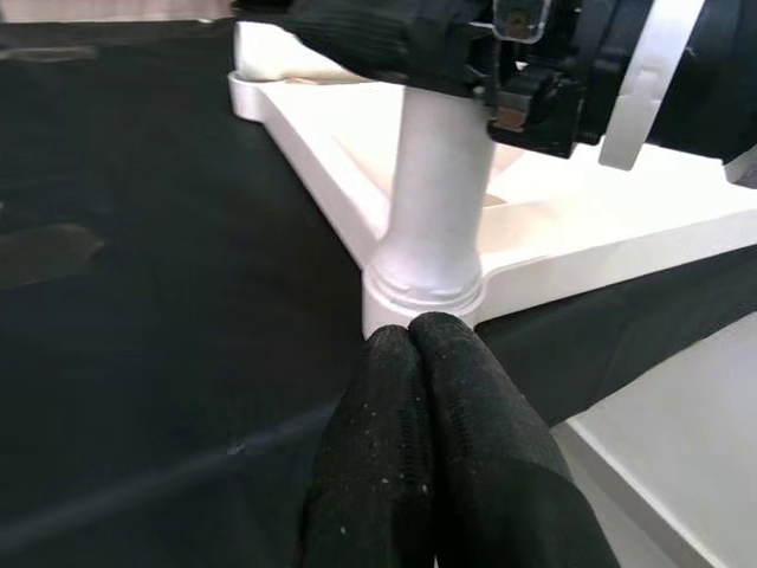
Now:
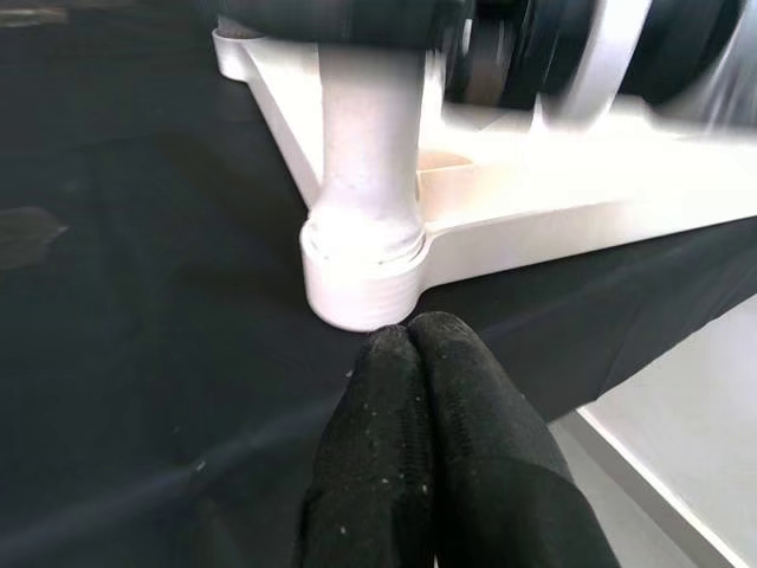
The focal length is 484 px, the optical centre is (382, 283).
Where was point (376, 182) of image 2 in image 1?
moved
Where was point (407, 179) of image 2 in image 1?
moved
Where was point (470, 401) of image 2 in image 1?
on the gripper
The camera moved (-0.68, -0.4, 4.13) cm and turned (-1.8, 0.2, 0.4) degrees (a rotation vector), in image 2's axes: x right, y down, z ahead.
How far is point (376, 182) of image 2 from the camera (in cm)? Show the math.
In image 1: it moved, so can't triangulate
Depth ≈ 17.9 cm
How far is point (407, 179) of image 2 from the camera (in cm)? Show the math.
In image 1: it moved, so can't triangulate
Depth ≈ 18.6 cm
